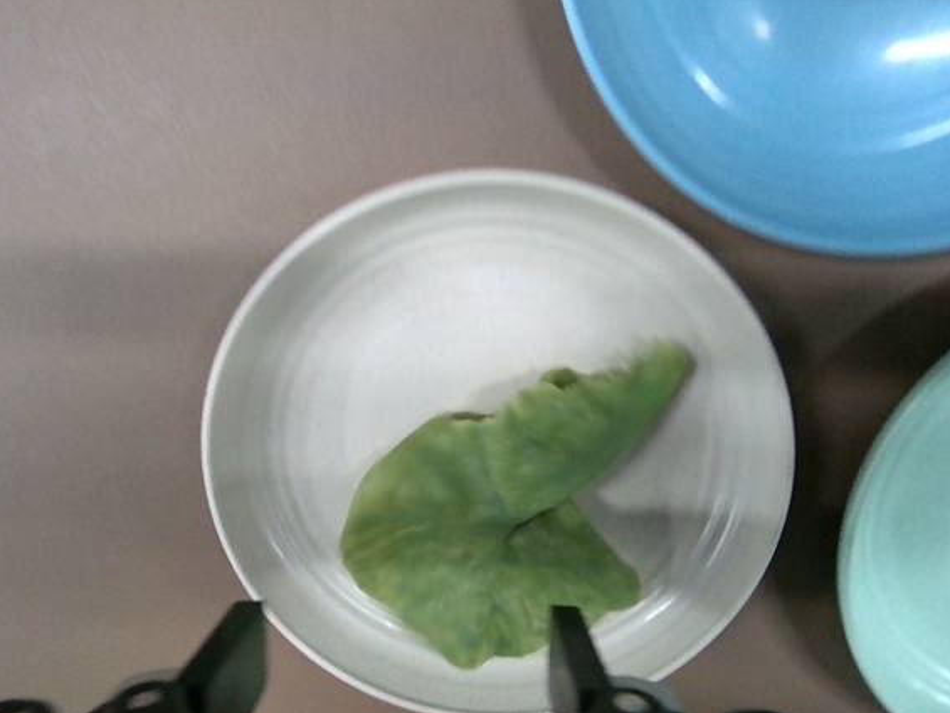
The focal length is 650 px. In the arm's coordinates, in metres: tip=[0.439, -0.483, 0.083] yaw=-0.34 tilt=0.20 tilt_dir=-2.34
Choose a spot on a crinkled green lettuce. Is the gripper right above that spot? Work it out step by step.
Crinkled green lettuce: at (466, 535)
Spot straight below the gripper: (436, 517)
Offset right in the image ≈ 0.011 m
Offset up in the image ≈ -0.007 m
Image right, in the arm's axes = (cos(yaw), sin(yaw)) = (cos(-0.34), sin(-0.34)) = (0.943, -0.333)
Image up, in the arm's axes = (-sin(yaw), cos(yaw)) = (0.333, 0.943)
Move = offset right × image right + offset up × image up = 0.011 × (0.943, -0.333) + (-0.007) × (0.333, 0.943) = (0.008, -0.010) m
Goal = tip + move = (0.439, -0.483) + (0.008, -0.010) = (0.447, -0.493) m
Length of the move = √(0.008² + (-0.010)²) = 0.013 m
Lined up (within 0.02 m)? 0.013 < 0.02, so yes
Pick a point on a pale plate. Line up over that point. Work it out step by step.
Pale plate: at (432, 296)
Spot straight below the gripper: (436, 517)
Offset right in the image ≈ 0.000 m
Offset up in the image ≈ 0.080 m
Image right, in the arm's axes = (cos(yaw), sin(yaw)) = (cos(-0.34), sin(-0.34)) = (0.943, -0.333)
Image up, in the arm's axes = (-sin(yaw), cos(yaw)) = (0.333, 0.943)
Move = offset right × image right + offset up × image up = 0.000 × (0.943, -0.333) + 0.080 × (0.333, 0.943) = (0.027, 0.075) m
Goal = tip + move = (0.439, -0.483) + (0.027, 0.075) = (0.466, -0.408) m
Length of the move = √(0.027² + 0.075²) = 0.080 m
Lined up before moving (within 0.02 m)? 0.080 ≥ 0.02, so no
